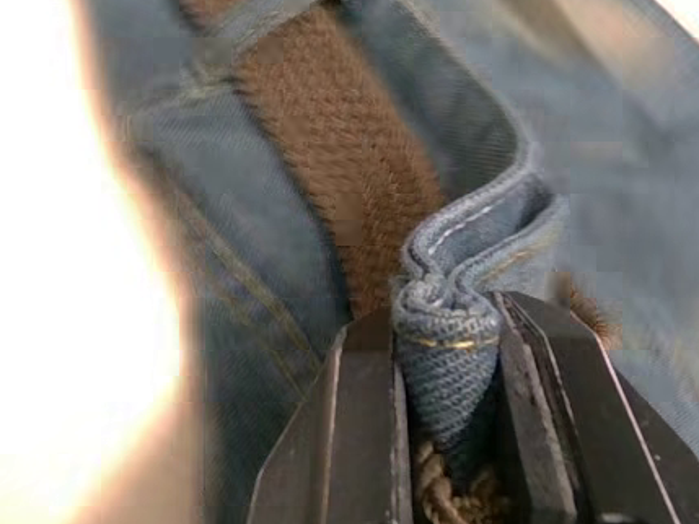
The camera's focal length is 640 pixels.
Estimate depth: point (515, 10).

Somewhere near 32.8 cm.

Estimate depth: point (637, 5).

Somewhere near 36.9 cm.

Estimate depth: point (543, 381).

Somewhere near 6.9 cm.

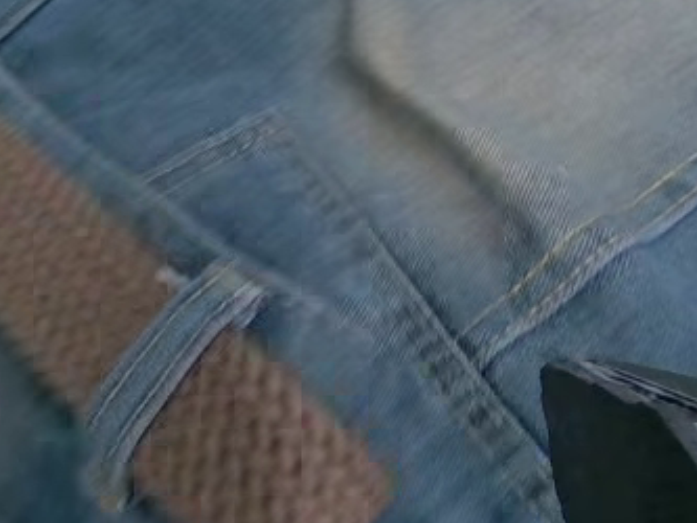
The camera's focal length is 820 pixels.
Estimate depth: point (233, 40).

Somewhere near 22.3 cm.

Estimate depth: point (304, 97).

Somewhere near 21.6 cm.

Estimate depth: point (681, 381).

Somewhere near 8.6 cm.

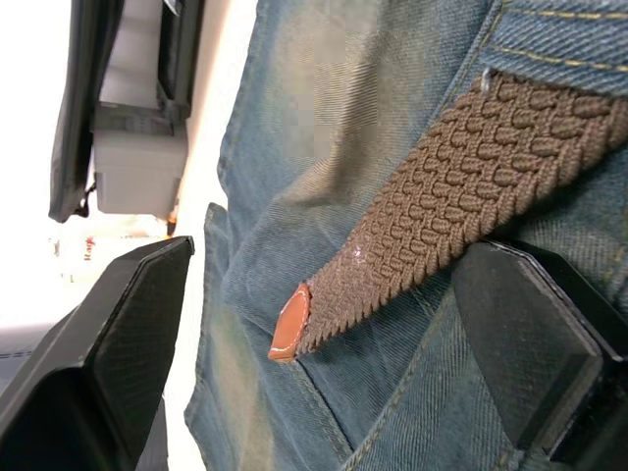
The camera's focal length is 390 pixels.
Estimate depth: point (446, 355).

Somewhere near 9.7 cm.

Estimate depth: point (384, 194).

Somewhere near 10.5 cm.

Estimate depth: point (407, 339).

Somewhere near 11.3 cm.

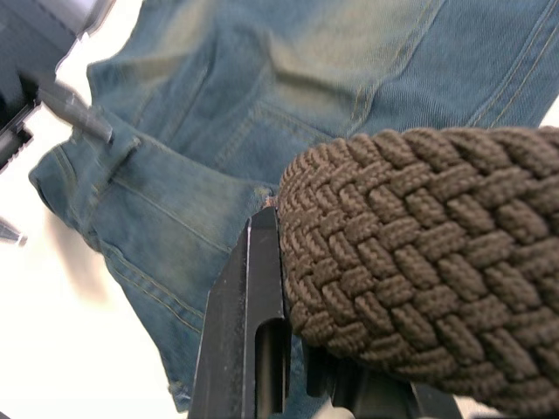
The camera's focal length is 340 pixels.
Estimate depth: point (168, 293).

Somewhere near 21.0 cm.

Estimate depth: point (334, 214).

Somewhere near 6.0 cm.

Estimate depth: point (308, 18).

Somewhere near 28.1 cm.

